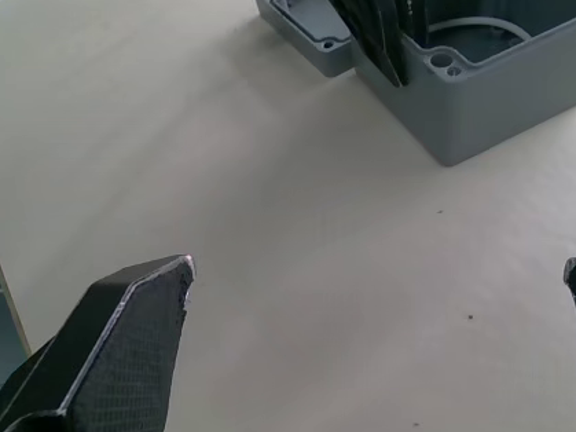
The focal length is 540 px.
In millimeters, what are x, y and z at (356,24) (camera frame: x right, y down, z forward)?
(26, -72, 205)

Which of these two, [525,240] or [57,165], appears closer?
[525,240]

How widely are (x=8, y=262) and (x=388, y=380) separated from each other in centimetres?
16.6

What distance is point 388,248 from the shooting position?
186 mm

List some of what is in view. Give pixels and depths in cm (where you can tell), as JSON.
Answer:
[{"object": "lid", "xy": [301, 8], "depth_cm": 28.5}, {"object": "box", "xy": [499, 39]}]

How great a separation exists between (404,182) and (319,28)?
109 millimetres

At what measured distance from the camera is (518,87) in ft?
0.62

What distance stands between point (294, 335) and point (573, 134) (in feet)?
0.43

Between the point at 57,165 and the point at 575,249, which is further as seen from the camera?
the point at 57,165

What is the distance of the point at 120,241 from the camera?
0.723 ft

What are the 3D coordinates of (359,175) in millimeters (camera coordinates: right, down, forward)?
(28, -16, 211)

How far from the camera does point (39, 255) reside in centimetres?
22.7

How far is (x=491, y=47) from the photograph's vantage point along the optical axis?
23.1cm

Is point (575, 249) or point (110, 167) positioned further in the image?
point (110, 167)

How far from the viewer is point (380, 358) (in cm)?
16.0

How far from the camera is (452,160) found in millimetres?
201

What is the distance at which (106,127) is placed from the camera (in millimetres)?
269

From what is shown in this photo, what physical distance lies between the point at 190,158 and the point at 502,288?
0.462ft
